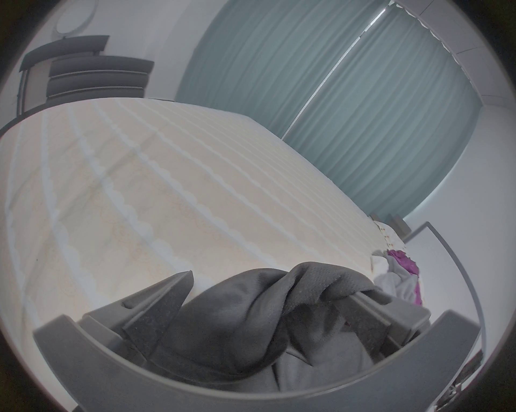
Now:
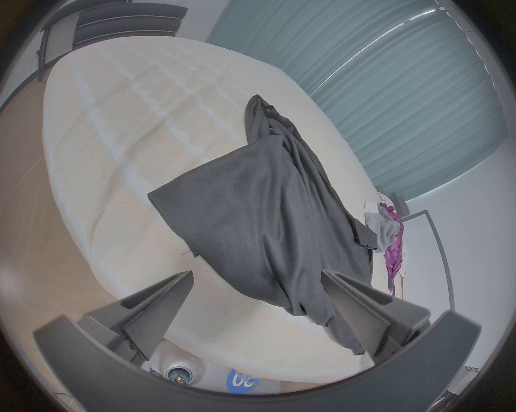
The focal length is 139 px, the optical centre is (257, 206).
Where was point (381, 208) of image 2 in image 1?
[391, 258]
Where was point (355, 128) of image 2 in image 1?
[336, 160]
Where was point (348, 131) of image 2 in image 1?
[329, 164]
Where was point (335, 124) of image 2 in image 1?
[314, 160]
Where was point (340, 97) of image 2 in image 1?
[314, 132]
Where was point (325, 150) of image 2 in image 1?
[311, 218]
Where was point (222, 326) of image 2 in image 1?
out of view
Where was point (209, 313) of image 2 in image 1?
out of view
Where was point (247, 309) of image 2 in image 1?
out of view
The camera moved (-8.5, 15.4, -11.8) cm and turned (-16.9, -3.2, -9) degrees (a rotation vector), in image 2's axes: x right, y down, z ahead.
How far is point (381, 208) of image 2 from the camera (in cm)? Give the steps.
Match in image 1: (391, 258)
Lens distortion: too large to triangulate
Depth ~ 52.5 cm
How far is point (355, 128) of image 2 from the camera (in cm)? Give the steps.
Match in image 1: (336, 160)
Lens distortion: too large to triangulate
Depth ~ 113.9 cm
